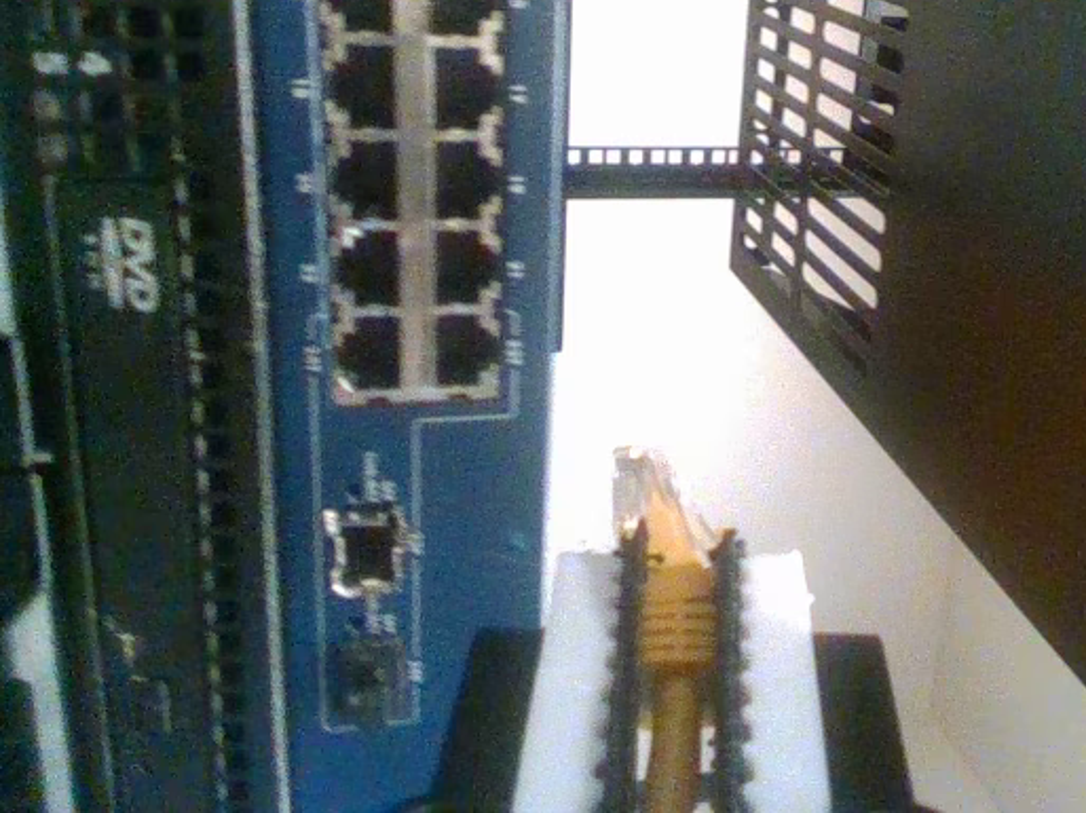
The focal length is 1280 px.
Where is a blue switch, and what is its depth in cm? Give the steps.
Pixel: (487, 495)
Opposite edges: (271, 306), (558, 306)
Span in the image = 558 − 271 = 287 px
Real span ≈ 4.4 cm
Depth = focal length × real span ÷ span in the image = 1280 × 4.4 ÷ 287 = 19.6 cm
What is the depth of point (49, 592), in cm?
19.0
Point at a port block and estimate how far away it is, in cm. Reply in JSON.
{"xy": [415, 117], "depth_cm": 19.1}
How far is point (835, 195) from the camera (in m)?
0.525
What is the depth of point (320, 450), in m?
0.204
